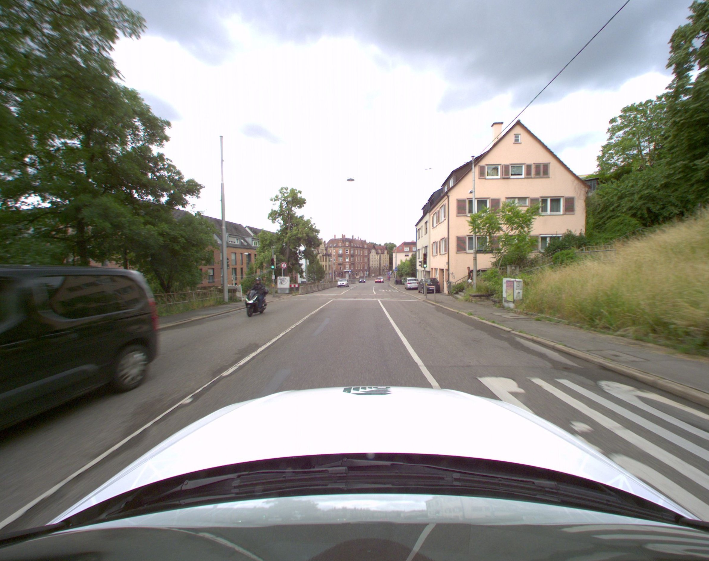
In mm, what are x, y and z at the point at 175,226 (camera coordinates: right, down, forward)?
(-9435, -2812, 15583)

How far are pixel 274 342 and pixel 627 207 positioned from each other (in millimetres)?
30002

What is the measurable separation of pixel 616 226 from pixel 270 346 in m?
28.1

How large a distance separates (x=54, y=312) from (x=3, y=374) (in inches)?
37.0

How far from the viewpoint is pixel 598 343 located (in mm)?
6261

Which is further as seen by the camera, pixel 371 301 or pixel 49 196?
pixel 371 301

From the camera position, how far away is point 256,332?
8.64 m

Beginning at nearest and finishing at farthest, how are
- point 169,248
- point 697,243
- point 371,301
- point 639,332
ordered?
point 639,332
point 697,243
point 169,248
point 371,301

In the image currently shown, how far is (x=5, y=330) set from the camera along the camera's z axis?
280cm

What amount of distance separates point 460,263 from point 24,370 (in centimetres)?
2366

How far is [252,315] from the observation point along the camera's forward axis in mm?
12830

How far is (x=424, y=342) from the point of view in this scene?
6.97 m

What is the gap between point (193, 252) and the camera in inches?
621

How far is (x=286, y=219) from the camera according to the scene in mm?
38038

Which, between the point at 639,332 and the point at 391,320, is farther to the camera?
the point at 391,320

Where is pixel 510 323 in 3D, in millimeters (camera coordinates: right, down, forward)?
(5044, 1379, 9254)

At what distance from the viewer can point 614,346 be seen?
598 centimetres

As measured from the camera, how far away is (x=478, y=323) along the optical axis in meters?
10.1

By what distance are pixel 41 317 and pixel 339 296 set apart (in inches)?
858

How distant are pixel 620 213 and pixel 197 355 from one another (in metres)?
32.7

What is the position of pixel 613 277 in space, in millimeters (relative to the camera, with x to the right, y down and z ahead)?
(7832, -80, 8533)

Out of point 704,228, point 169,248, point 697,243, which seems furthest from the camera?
point 169,248

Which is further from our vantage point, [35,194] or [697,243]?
[35,194]
